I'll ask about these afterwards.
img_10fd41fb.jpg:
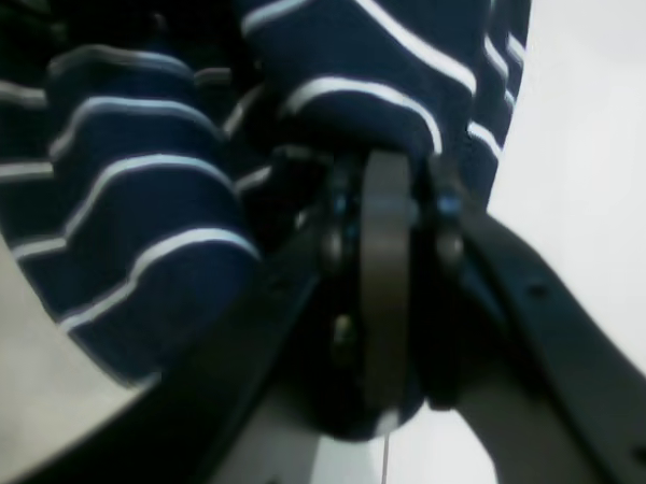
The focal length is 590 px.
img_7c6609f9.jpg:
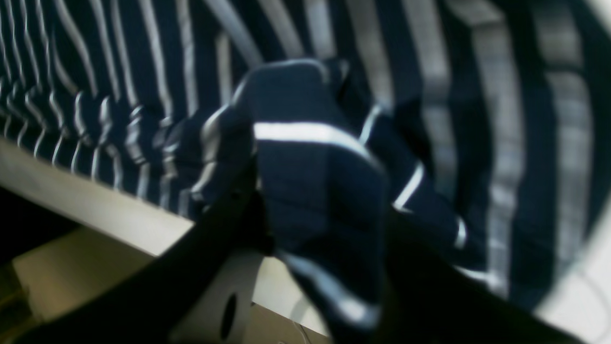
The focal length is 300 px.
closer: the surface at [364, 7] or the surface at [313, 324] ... the surface at [364, 7]
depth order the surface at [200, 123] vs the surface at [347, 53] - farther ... the surface at [200, 123]
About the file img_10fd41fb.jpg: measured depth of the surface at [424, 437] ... 9.8 inches
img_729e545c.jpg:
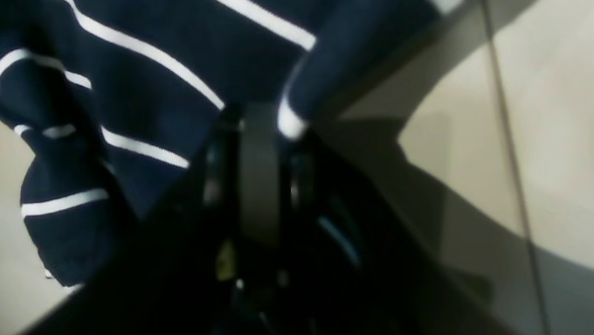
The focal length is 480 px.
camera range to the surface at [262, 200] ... 3.7 inches
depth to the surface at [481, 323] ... 2.4 inches
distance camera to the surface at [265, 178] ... 3.7 inches
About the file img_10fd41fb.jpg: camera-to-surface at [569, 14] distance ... 10.2 inches
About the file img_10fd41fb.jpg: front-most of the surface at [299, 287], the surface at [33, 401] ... the surface at [299, 287]
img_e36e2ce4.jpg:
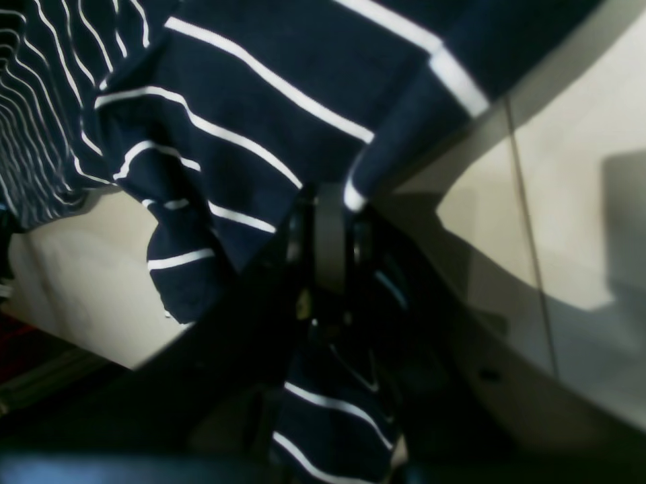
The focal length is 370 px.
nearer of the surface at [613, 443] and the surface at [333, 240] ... the surface at [613, 443]
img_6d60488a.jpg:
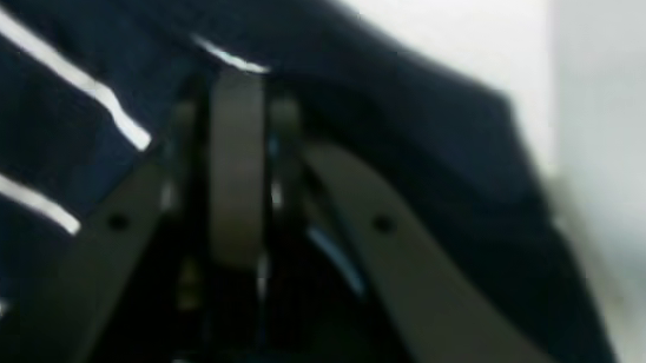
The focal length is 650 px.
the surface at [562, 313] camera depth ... 4.4 inches
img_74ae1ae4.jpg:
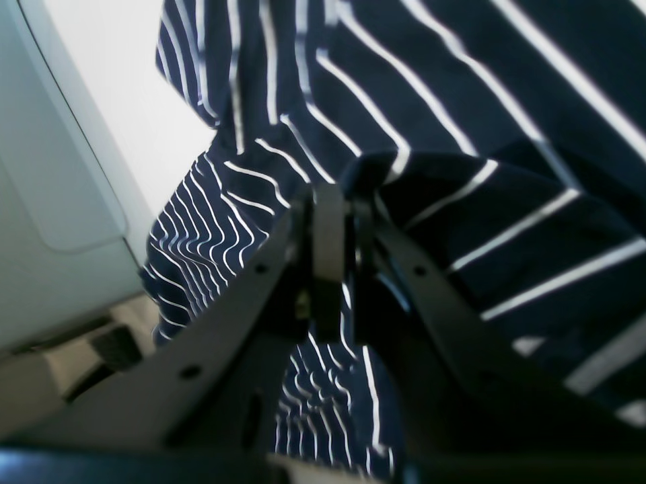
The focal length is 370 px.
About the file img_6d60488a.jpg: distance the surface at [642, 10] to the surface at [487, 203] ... 1.4 inches
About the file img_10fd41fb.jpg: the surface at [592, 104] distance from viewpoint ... 10.2 inches
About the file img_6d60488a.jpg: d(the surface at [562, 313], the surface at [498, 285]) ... 0.5 inches
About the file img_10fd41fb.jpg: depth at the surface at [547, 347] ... 2.7 inches
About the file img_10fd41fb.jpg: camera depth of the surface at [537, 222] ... 10.1 inches
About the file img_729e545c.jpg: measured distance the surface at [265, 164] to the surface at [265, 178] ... 0.1 inches
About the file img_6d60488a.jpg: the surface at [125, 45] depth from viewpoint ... 4.6 inches
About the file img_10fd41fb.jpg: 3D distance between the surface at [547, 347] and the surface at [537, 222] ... 8.0 inches
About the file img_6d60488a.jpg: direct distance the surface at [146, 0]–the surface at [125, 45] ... 0.4 inches
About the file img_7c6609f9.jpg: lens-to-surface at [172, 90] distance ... 8.1 inches
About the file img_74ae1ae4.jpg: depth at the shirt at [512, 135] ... 6.0 inches
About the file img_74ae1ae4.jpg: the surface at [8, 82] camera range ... 23.2 inches
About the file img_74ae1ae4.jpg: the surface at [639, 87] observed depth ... 4.7 inches
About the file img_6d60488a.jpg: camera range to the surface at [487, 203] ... 4.2 inches
